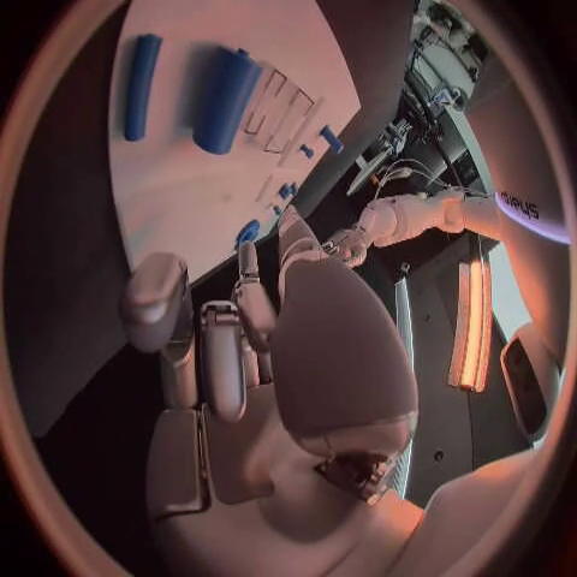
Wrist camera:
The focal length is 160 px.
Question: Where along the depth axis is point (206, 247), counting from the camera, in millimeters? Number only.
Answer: 260

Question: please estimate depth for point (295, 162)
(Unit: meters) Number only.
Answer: 0.263

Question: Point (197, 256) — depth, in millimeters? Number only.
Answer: 259

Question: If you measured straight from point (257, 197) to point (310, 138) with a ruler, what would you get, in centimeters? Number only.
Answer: 12.4

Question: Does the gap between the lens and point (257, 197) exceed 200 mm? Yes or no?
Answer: yes

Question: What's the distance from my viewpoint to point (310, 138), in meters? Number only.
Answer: 0.223

